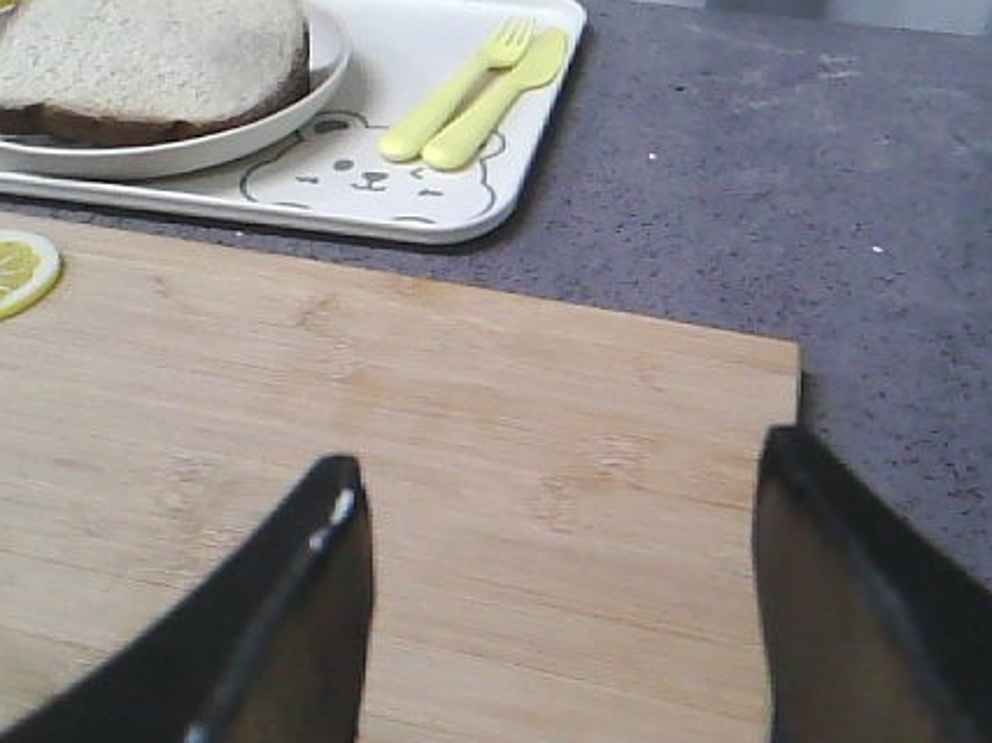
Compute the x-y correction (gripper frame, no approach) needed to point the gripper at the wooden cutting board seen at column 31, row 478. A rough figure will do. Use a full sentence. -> To line the gripper up with the wooden cutting board seen at column 31, row 478 in its own frame, it should move 16 centimeters left and 12 centimeters down.
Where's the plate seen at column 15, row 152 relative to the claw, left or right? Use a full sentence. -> The lateral correction needed for the plate seen at column 15, row 152 is to the left.
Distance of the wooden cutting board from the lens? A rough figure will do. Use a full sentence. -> The camera is separated from the wooden cutting board by 35 centimeters.
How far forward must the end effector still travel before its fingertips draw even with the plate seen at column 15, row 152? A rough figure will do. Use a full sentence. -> In the gripper's forward direction, the gap from the tips to the plate seen at column 15, row 152 measures 36 centimeters.
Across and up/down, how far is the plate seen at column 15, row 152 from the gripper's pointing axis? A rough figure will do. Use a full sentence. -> The alignment correction needed for the plate seen at column 15, row 152 in the end effector's frame is 23 centimeters left and 7 centimeters down.
